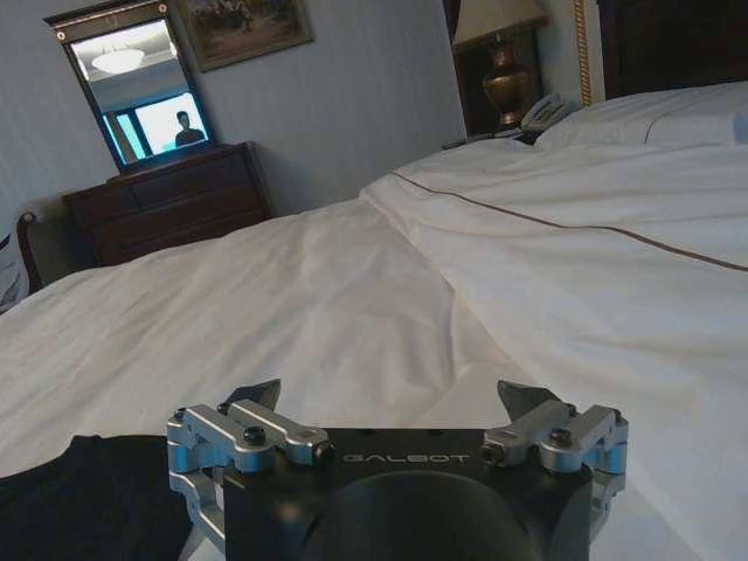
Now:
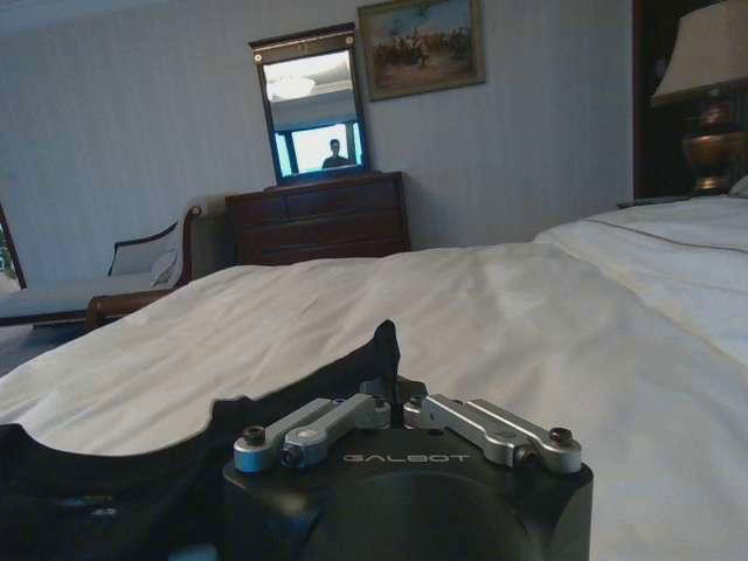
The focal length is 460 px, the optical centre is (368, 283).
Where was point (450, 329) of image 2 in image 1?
[251, 299]
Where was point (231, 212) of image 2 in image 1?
[74, 211]
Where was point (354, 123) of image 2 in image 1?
[192, 95]
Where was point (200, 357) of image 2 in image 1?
[21, 375]
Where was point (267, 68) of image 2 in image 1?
[75, 46]
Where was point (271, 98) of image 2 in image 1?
[93, 77]
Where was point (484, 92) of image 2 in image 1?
[314, 51]
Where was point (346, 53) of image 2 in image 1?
[162, 22]
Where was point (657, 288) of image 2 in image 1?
[415, 231]
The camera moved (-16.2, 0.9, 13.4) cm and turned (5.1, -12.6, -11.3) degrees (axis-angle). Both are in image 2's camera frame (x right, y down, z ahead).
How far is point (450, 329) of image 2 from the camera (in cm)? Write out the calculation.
In image 1: (251, 299)
Lens distortion: small
With the camera's turn undone = (251, 299) rotated by (-5.1, 12.6, 11.3) degrees = (349, 326)
Shift in x = 349 - 450 = -101 px
Pixels from centre = 349 - 368 = -19 px
Depth = (focal length · move right - pixels from centre · move ahead) / shift = (460 · (-16.2) - (-19) · 13.4) / (-101) = (-7452 - (-254.6)) / (-101) = -7197.4 / (-101) = 71.3 cm
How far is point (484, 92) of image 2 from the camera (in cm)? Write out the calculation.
In image 1: (314, 51)
Lens distortion: small
With the camera's turn undone = (314, 51) rotated by (-5.1, 12.6, 11.3) degrees = (456, 102)
Shift in x = 456 - 484 = -28 px
Pixels from centre = 456 - 368 = 88 px
Depth = (focal length · move right - pixels from centre · move ahead) / shift = (460 · (-16.2) - 88 · 13.4) / (-28) = (-7452 - 1179.2) / (-28) = -8631.2 / (-28) = 308.3 cm
